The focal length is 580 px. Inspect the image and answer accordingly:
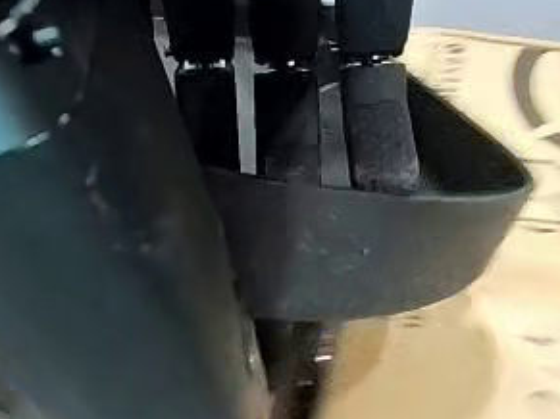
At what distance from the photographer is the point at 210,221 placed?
0.078 m

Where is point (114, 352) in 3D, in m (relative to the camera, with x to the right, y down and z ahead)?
(-0.021, 0.018, 0.075)

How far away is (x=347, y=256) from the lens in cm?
9.5

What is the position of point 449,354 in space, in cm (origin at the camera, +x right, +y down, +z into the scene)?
(3.9, 3.4, 14.6)

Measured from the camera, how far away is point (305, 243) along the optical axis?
0.303 feet

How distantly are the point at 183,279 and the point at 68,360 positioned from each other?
0.057 feet

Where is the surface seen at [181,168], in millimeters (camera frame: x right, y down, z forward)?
(-12, -5, 72)

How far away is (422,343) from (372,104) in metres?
0.069

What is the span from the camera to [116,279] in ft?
0.230

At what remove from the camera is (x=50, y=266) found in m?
0.066

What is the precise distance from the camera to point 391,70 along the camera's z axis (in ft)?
0.353

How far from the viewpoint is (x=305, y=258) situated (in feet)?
0.307

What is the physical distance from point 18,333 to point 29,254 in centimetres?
1.2

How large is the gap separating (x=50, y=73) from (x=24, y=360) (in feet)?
0.124

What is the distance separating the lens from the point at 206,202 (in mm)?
77

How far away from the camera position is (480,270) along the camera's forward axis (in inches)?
4.37
